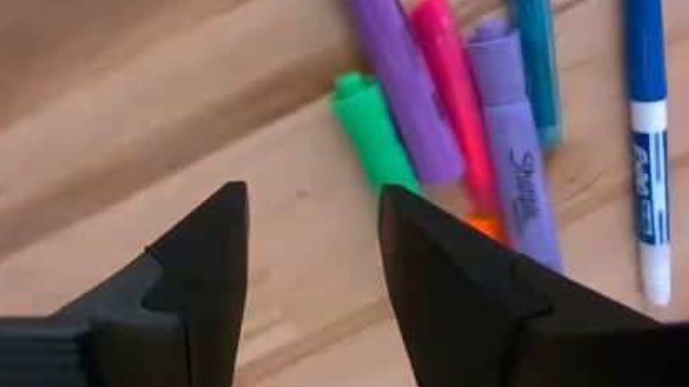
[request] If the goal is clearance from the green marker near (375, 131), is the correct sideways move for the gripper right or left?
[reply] left
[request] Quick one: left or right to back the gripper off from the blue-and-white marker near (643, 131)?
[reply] left
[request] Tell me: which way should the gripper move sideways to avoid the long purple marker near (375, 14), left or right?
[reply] left
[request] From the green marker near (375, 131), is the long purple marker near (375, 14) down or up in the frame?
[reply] up
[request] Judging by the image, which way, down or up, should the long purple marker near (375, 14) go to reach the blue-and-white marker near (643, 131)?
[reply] down
